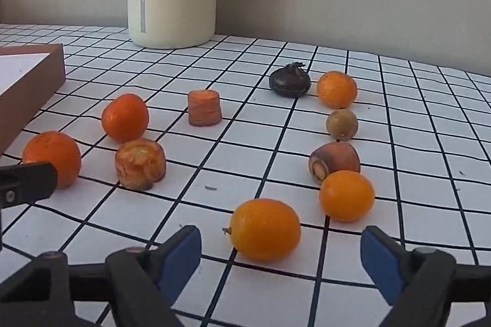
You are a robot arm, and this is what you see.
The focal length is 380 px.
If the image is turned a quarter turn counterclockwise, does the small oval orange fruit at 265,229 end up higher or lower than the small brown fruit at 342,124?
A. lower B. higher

A. lower

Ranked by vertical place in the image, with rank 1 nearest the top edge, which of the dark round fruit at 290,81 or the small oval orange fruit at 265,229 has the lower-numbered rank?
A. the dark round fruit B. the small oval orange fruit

A. the dark round fruit

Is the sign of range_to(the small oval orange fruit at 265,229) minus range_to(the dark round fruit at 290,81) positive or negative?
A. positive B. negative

B. negative

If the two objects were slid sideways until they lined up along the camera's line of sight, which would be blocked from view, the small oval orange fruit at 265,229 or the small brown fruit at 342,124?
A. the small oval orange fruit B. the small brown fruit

B. the small brown fruit

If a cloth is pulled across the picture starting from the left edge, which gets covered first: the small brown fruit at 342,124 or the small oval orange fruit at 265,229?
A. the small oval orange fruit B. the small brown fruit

A. the small oval orange fruit

